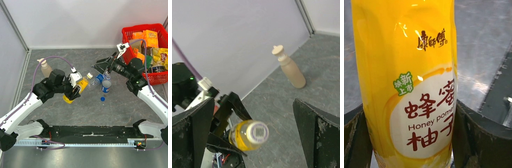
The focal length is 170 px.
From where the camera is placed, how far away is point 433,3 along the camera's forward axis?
0.207 feet

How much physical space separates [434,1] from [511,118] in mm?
376

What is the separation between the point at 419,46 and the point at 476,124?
1.86 inches

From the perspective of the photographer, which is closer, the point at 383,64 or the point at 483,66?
the point at 383,64

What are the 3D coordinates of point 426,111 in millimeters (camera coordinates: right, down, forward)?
(-1, 13, 76)

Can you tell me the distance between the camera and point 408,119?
7.5 centimetres

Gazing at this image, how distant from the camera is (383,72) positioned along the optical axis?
68mm

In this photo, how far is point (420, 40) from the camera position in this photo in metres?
0.064

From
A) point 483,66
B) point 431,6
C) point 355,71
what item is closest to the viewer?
point 431,6

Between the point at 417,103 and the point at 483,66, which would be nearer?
the point at 417,103

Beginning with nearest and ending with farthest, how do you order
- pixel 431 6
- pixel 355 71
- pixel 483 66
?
1. pixel 431 6
2. pixel 355 71
3. pixel 483 66

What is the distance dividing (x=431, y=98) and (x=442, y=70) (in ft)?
0.043

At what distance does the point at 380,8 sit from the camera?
0.059 metres

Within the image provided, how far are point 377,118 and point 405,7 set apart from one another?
0.054 metres

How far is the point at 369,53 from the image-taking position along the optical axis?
67 millimetres

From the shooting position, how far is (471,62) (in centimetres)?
36.7

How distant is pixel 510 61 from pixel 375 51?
14.82 inches

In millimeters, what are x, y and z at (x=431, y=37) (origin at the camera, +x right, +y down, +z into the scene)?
(1, -19, 66)

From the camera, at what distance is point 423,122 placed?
87 millimetres

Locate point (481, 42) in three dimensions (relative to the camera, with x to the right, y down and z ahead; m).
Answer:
(0.118, -0.091, 0.371)

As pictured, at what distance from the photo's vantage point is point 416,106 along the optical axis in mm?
74

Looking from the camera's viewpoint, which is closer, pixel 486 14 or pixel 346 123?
pixel 346 123
